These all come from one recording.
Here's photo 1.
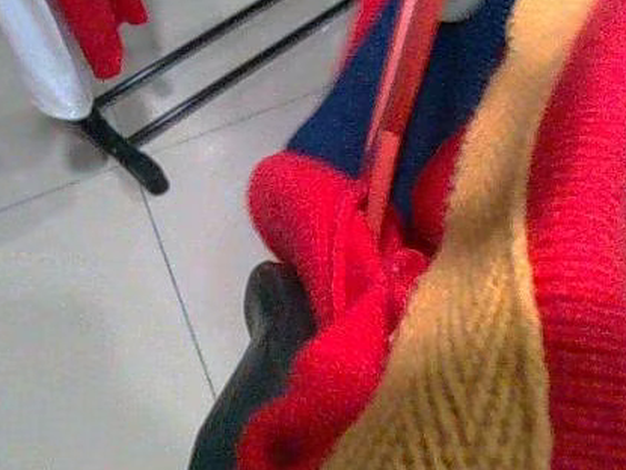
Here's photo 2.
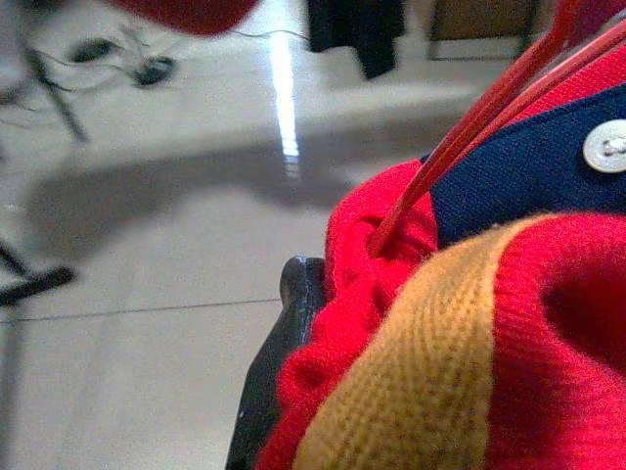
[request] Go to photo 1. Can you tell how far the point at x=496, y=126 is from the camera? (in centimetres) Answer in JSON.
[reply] {"value_cm": 6.6}
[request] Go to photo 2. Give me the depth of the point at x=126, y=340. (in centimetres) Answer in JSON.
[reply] {"value_cm": 84.1}
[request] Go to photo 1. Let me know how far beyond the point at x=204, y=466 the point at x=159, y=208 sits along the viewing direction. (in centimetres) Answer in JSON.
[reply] {"value_cm": 93.8}
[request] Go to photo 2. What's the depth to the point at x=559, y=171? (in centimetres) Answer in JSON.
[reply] {"value_cm": 8.7}
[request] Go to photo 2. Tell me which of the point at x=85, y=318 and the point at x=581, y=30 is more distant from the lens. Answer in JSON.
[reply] {"value": "point at x=85, y=318"}
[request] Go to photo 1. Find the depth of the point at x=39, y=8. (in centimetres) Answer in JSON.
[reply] {"value_cm": 80.5}
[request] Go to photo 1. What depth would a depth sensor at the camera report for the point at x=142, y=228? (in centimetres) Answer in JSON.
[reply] {"value_cm": 97.1}
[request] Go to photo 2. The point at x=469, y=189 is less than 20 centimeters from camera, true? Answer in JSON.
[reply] {"value": true}
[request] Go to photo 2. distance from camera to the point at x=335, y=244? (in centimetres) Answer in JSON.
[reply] {"value_cm": 7.9}
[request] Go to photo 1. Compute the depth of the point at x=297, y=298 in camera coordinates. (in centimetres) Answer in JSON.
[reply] {"value_cm": 7.3}
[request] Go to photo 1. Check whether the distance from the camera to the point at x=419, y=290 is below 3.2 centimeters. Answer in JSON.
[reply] {"value": false}
